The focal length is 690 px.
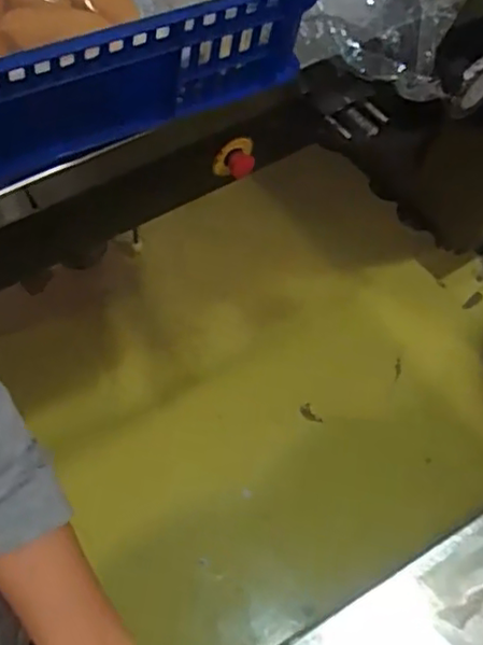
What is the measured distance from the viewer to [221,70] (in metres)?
0.74

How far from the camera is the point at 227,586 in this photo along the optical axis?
55.26 inches

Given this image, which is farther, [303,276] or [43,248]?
[303,276]

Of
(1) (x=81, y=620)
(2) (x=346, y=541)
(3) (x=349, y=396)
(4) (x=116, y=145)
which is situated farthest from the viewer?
(3) (x=349, y=396)

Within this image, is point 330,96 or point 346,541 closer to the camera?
point 330,96

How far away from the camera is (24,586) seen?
378 millimetres

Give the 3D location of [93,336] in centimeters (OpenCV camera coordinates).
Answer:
(-36.0, 3.2, 162.1)

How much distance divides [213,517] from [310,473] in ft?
0.75

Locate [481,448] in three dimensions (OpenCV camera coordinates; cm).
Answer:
(49.3, 25.8, 156.8)

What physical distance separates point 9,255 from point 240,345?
2.576 ft

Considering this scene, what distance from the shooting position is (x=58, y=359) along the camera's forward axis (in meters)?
1.58

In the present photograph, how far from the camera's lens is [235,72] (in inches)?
29.82

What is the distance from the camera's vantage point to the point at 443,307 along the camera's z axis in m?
1.80

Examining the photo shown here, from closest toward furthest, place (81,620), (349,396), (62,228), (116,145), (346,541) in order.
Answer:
(81,620), (116,145), (62,228), (346,541), (349,396)

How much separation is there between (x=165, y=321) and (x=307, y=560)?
1.997 feet

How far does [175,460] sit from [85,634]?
1.15m

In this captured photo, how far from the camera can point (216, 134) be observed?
35.68 inches

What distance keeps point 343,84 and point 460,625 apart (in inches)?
26.50

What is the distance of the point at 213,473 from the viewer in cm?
152.4

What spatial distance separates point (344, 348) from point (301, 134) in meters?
0.77

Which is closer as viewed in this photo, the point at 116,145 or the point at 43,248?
the point at 116,145

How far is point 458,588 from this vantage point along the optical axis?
55.5cm

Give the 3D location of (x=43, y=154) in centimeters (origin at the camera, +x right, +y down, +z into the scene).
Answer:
(-20.6, -17.5, 68.0)
